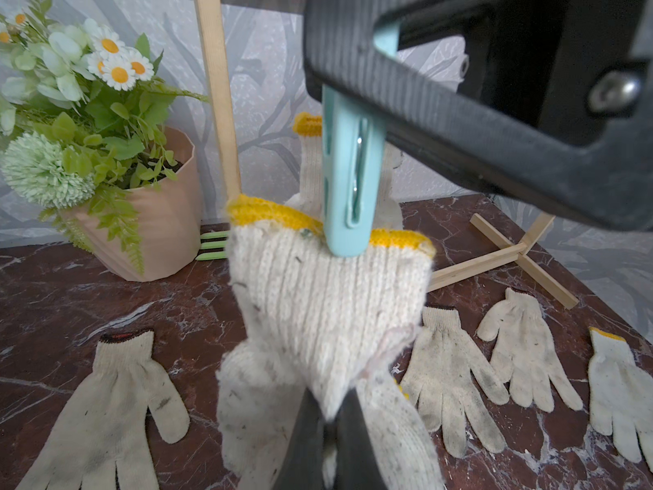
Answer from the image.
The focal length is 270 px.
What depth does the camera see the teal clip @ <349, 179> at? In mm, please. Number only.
76

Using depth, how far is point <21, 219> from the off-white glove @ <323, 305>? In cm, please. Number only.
67.6

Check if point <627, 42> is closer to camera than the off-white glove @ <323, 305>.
Yes

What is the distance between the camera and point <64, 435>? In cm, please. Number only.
31.2

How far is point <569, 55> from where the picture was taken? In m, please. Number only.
0.062

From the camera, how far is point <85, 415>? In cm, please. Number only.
32.5

